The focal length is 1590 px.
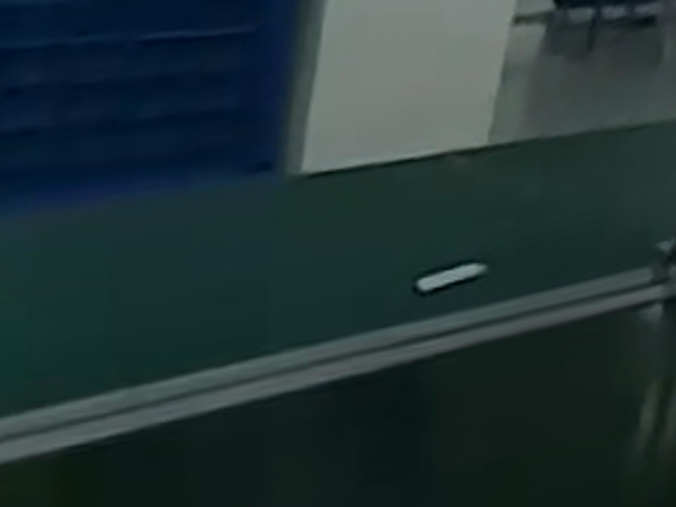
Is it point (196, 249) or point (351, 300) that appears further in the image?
point (196, 249)

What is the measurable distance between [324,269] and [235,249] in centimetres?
23.2

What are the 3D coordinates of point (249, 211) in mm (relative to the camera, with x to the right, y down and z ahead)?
(-90, -43, 1633)

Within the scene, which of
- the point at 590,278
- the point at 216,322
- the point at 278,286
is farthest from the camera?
the point at 216,322

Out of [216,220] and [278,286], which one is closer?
[278,286]

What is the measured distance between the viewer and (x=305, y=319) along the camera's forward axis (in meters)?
1.429

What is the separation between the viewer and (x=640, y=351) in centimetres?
152.6

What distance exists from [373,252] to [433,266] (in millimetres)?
71

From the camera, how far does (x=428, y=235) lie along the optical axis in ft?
4.488

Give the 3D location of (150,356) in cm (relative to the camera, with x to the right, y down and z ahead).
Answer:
(-19.7, 10.8, 166.4)

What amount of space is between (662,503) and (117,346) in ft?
1.905

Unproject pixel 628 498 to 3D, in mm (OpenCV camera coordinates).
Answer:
(263, 223, 1477)

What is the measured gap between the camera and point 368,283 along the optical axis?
4.569ft

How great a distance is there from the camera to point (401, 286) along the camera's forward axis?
4.490ft

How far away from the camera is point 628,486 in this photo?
1493 mm

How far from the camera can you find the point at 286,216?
1.462m

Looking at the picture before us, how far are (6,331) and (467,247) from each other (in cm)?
60.1

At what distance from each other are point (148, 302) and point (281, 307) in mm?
268

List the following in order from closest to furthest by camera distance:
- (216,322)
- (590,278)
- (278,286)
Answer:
(590,278), (278,286), (216,322)

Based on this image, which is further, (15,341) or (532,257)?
(15,341)

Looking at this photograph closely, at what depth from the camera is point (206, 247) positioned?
1651 mm

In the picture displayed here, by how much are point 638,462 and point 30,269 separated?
0.671 metres

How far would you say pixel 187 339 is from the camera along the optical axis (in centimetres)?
164.9
